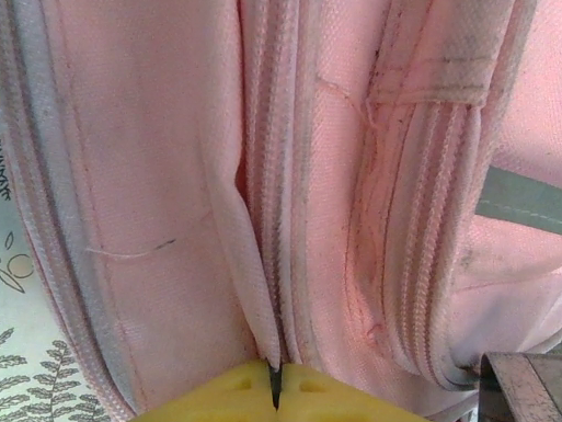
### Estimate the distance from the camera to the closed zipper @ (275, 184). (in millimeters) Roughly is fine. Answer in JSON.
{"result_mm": 84}

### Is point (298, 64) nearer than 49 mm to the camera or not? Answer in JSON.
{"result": false}

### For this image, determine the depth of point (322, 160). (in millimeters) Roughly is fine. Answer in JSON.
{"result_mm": 92}

